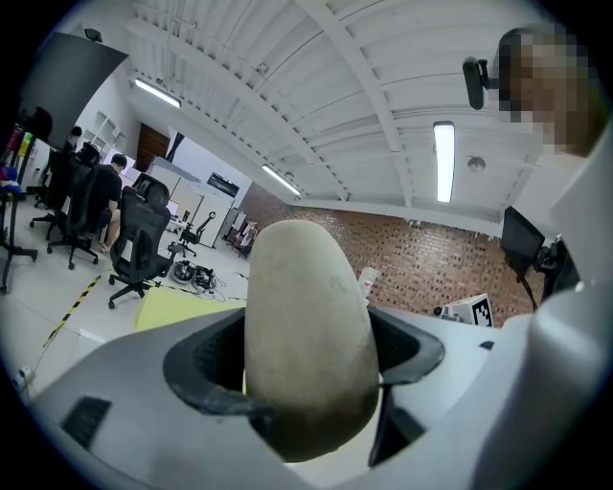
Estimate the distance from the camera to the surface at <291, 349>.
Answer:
It's roughly 0.07 m from the lens.
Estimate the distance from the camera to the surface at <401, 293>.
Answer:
It's roughly 1.99 m from the lens.
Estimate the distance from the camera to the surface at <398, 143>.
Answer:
It's roughly 1.43 m from the lens.
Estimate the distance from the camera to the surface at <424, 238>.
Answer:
It's roughly 2.03 m from the lens.
